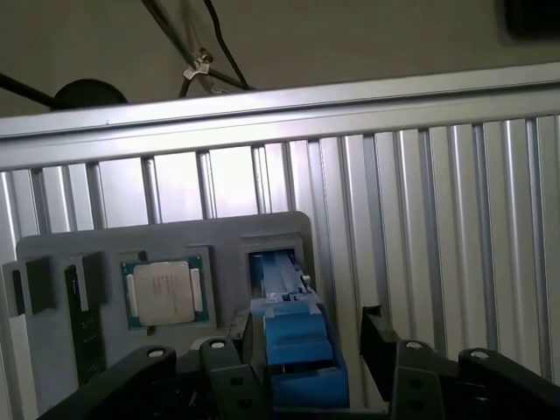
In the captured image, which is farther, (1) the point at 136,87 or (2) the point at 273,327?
(1) the point at 136,87

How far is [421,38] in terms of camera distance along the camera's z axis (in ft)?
3.482

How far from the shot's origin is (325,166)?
9.84 inches

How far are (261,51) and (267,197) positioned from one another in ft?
3.070

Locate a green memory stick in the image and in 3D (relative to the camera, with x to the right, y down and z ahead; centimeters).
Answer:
(83, 325), at (-12.9, 7.3, 22.6)

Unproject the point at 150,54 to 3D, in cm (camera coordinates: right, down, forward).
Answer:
(-39.3, -49.1, 105.3)

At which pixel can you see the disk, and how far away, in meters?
(297,346), 0.120 meters

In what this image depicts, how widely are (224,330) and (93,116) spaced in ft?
0.584

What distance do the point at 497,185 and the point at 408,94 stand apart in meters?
0.094

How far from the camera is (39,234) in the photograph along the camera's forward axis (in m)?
0.245

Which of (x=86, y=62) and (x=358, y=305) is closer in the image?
(x=358, y=305)

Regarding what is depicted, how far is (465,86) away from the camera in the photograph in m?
0.249

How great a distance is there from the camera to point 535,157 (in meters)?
0.254

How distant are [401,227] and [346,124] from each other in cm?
8.4

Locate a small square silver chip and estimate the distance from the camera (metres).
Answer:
[162,291], 0.230 metres

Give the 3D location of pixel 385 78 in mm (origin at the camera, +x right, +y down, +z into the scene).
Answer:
(77, -99, 250)

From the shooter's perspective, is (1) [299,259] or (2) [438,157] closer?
(1) [299,259]

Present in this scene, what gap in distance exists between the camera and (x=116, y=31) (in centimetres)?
104.9

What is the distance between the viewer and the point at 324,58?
3.453 ft

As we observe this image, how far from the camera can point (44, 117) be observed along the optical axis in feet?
0.804
